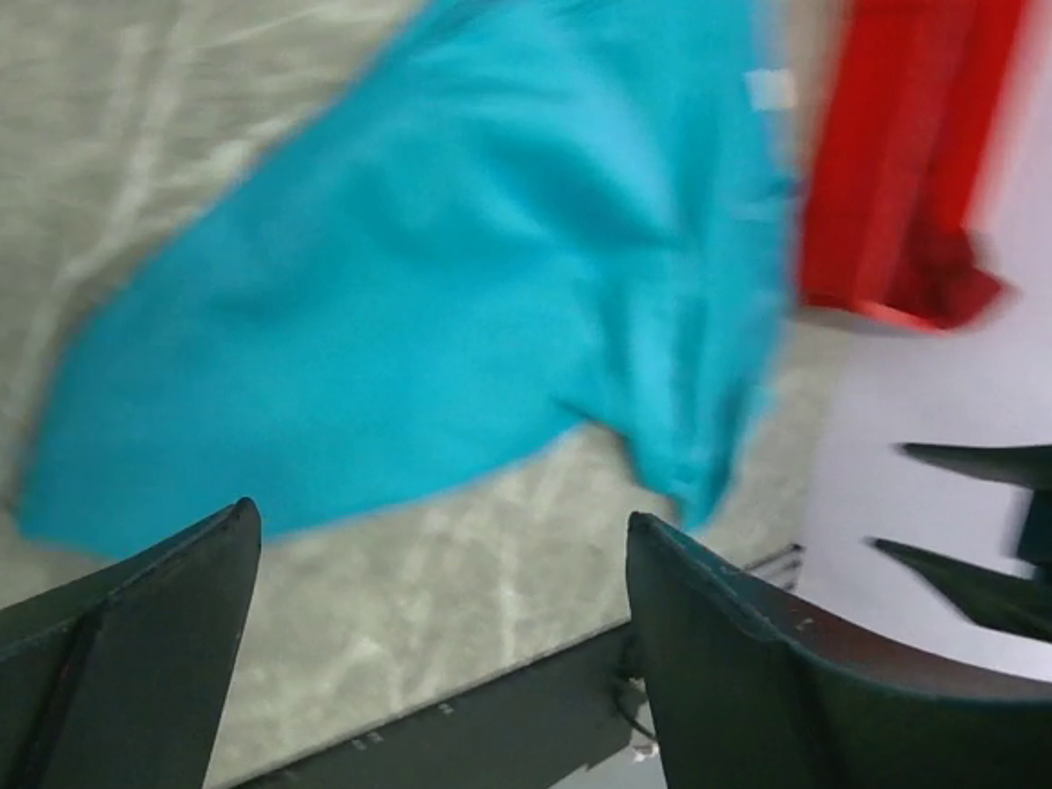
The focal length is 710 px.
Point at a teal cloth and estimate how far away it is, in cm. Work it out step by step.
Pixel: (526, 236)
Endpoints: (388, 48), (413, 499)
Apparent size = √((413 - 388)² + (499 - 48)²) = 452 px
True size ≈ 19.1 cm
Distance from the camera = focal length · true size / apparent size = 710 · 19.1 / 452 = 30.0 cm
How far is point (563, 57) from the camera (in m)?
0.309
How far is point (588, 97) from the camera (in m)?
0.315
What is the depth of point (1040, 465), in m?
0.350
